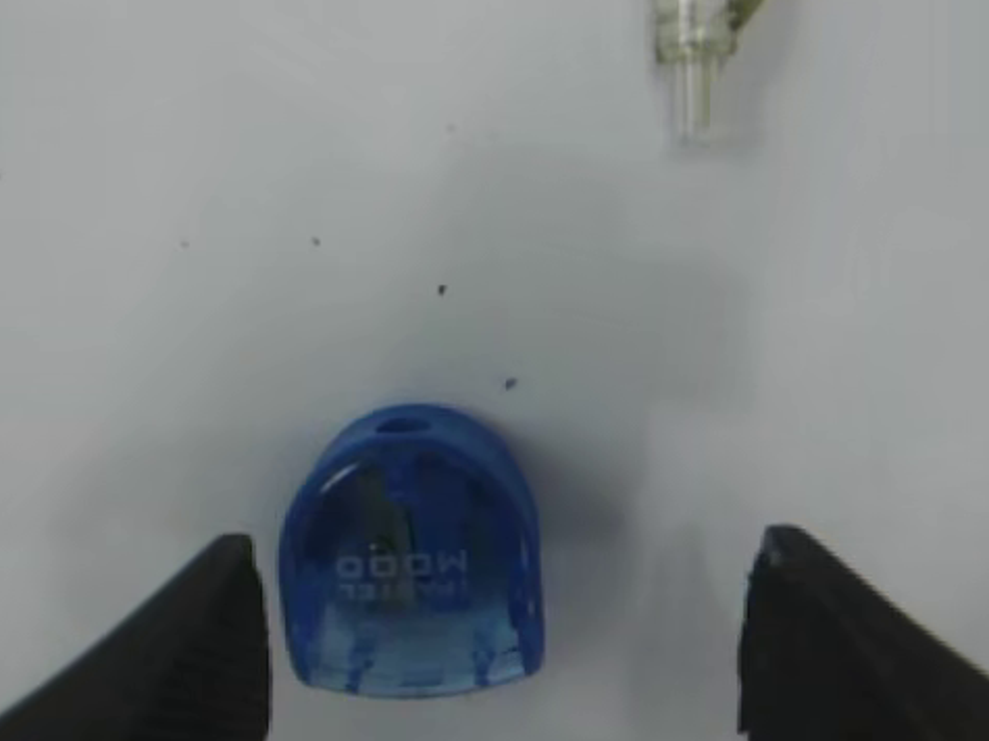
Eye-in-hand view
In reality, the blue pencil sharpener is 3.6 centimeters wide.
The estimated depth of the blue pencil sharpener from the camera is 13.8 centimeters.
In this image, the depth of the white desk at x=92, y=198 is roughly 14.9 centimeters.
